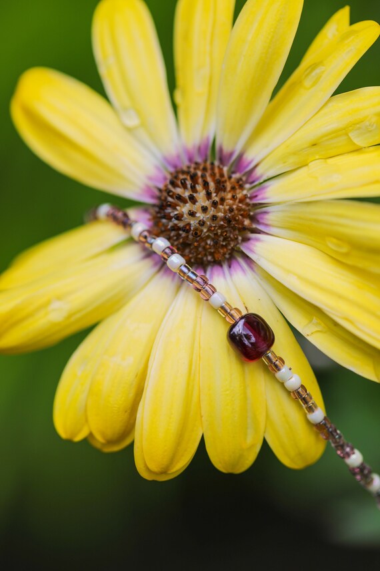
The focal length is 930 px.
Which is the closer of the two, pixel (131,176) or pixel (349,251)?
pixel (349,251)

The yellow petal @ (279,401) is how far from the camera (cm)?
11.5 cm

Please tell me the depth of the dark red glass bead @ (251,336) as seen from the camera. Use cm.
11.0 cm

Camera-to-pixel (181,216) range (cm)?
12.6 cm

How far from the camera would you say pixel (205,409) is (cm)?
11.3 cm

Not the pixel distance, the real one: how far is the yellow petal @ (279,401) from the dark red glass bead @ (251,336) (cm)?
1.0 cm

